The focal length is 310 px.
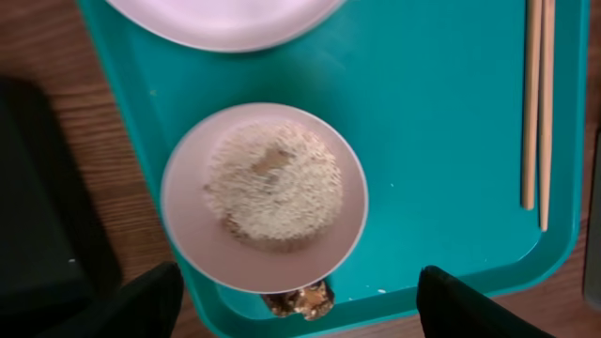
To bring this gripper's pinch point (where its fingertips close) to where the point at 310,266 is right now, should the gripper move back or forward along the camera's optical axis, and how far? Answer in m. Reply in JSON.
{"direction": "forward", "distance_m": 0.109}

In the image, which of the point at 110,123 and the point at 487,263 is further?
the point at 487,263

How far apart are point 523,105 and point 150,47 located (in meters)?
0.260

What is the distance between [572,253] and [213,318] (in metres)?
0.304

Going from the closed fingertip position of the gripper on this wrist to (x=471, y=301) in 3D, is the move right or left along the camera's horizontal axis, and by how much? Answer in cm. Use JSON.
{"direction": "right", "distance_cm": 4.0}

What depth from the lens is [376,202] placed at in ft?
0.762

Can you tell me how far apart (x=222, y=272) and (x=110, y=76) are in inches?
5.57

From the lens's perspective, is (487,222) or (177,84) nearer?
(177,84)

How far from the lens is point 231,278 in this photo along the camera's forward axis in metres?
0.197

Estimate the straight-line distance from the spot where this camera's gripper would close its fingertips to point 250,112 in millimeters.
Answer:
108

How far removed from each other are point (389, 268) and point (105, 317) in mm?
225

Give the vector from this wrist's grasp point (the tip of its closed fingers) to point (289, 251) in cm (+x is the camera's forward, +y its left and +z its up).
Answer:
(12.5, 0.8, -2.5)

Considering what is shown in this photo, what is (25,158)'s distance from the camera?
182 mm

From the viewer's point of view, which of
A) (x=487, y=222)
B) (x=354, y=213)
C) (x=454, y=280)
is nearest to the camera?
(x=454, y=280)

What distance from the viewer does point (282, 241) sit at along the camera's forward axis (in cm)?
21.8

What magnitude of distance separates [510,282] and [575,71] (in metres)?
0.164

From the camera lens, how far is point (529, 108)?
21.4cm

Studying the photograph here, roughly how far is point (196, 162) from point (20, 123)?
0.342 feet

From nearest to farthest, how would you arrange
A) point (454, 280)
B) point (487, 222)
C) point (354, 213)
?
point (454, 280), point (354, 213), point (487, 222)

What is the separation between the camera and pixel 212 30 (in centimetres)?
18.7

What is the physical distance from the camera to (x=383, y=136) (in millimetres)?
218

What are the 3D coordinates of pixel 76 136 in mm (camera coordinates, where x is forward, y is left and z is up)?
(211, 157, 23)

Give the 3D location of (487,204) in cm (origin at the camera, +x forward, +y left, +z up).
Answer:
(23.7, -14.6, -2.7)

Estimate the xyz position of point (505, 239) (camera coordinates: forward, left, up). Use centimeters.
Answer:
(24.7, -16.7, -5.7)

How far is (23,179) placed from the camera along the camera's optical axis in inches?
8.39

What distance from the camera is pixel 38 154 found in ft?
0.613
